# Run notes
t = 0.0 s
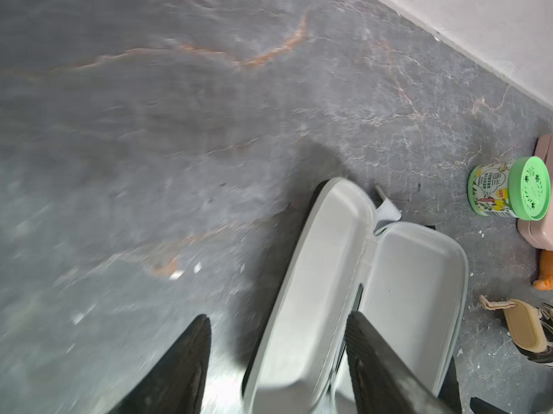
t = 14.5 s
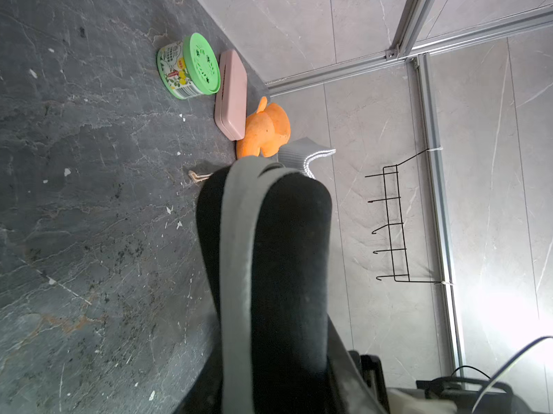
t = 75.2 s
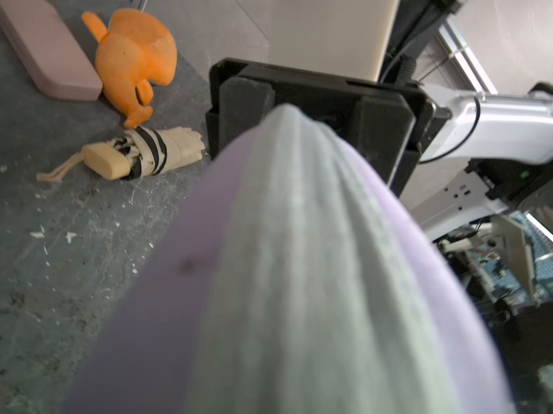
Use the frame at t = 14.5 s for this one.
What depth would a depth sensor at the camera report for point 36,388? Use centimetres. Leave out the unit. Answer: 16.2
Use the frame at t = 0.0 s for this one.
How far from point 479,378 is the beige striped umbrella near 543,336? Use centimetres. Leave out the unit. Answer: 8.9
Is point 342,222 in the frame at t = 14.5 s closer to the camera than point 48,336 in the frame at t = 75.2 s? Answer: no
